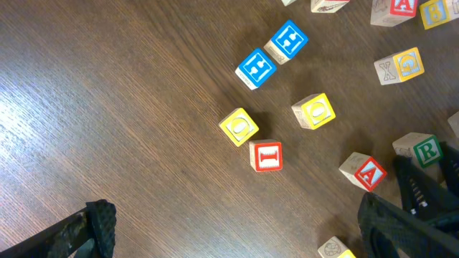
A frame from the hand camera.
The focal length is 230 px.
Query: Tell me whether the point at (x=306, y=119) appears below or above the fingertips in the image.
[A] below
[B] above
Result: [B] above
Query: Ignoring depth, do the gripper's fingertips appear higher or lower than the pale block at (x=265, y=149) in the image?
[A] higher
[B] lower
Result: [B] lower
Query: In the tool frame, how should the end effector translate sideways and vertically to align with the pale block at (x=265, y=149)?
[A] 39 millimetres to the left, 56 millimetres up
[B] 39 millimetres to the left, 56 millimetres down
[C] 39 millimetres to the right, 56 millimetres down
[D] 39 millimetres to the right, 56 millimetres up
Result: [C] 39 millimetres to the right, 56 millimetres down
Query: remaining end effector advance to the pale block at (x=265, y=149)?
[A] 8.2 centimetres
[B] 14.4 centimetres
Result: [B] 14.4 centimetres
